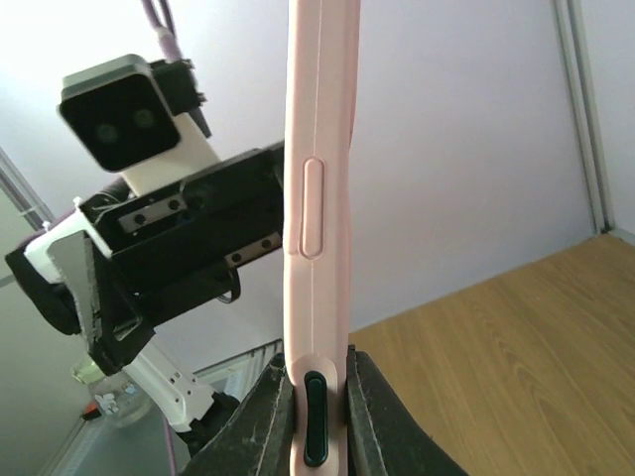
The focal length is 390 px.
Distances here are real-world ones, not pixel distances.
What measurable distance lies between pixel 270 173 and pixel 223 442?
17.1 centimetres

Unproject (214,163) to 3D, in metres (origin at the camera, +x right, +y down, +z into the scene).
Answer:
(-0.059, -0.044, 0.221)

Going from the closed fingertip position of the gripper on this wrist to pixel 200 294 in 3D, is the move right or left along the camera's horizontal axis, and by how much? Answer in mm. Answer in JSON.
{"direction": "left", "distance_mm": 68}

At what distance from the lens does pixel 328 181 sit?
7.1 centimetres

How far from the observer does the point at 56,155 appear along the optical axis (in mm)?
731

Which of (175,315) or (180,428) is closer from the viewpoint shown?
(175,315)

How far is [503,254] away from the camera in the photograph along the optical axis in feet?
2.685

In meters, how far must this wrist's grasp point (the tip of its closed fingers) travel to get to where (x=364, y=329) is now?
0.735

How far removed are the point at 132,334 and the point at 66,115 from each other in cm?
10.0

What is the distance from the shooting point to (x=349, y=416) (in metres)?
0.062

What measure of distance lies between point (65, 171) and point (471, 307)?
2.685 feet

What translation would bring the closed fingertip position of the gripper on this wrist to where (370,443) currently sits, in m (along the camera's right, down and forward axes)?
(0.007, -0.004, -0.040)

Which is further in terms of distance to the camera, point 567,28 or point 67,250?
point 567,28

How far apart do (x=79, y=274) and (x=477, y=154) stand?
72.6cm

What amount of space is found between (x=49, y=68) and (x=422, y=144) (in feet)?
2.229

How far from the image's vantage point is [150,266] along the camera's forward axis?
214 millimetres

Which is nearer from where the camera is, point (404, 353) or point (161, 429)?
point (404, 353)

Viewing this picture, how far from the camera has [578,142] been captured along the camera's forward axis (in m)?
0.729

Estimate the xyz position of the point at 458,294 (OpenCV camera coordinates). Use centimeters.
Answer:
(28.0, 10.9, 77.7)

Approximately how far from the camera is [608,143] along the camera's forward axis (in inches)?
27.21

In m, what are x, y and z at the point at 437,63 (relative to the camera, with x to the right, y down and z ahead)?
(0.207, -0.309, 0.678)

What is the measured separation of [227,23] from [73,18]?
256mm

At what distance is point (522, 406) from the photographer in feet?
1.690

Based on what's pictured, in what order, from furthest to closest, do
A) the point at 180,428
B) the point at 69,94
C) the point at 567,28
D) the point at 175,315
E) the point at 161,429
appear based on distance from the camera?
the point at 161,429 → the point at 567,28 → the point at 180,428 → the point at 175,315 → the point at 69,94

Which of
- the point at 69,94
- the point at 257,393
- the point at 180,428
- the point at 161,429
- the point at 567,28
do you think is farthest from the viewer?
the point at 161,429

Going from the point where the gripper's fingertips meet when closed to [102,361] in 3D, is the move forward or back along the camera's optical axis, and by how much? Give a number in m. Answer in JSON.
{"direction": "forward", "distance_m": 0.046}

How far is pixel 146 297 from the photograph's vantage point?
21.3 centimetres
